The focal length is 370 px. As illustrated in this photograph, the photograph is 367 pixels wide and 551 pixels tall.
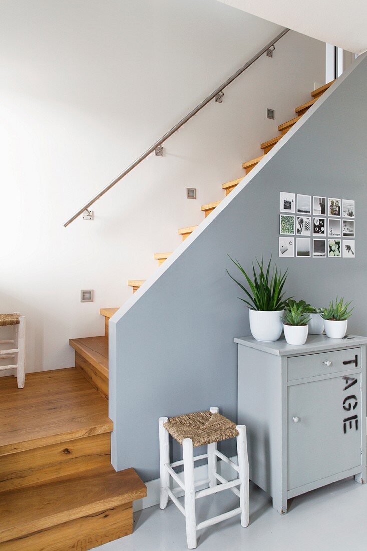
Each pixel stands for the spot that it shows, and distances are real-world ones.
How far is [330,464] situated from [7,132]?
8.71 feet

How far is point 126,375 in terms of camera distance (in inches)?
66.2

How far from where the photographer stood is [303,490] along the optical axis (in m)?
1.74

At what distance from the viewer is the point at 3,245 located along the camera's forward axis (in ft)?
7.78

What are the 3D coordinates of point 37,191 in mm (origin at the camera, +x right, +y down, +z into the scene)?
(-962, -557, 2455)

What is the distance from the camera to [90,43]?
102 inches

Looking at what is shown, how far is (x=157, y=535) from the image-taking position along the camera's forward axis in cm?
154

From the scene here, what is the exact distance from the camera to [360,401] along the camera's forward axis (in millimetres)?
1943

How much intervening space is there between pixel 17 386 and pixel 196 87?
2554 mm

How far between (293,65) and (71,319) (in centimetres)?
302

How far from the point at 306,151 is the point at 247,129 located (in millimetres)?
1194

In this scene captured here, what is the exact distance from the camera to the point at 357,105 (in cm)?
235

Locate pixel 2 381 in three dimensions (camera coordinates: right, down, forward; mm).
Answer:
(-1121, 658, 2299)

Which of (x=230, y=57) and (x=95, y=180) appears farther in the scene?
(x=230, y=57)

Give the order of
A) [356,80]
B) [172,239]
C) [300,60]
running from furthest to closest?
1. [300,60]
2. [172,239]
3. [356,80]

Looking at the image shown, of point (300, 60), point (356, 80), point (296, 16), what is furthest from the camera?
point (300, 60)

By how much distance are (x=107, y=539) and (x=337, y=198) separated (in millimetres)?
2183

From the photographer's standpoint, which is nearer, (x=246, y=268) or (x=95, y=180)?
(x=246, y=268)

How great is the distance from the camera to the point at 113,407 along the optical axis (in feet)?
5.57

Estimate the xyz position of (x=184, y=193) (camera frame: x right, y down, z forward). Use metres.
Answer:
(0.00, -0.66, 2.97)

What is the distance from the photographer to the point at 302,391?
68.7 inches

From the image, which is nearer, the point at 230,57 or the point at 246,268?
the point at 246,268

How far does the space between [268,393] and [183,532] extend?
2.24ft
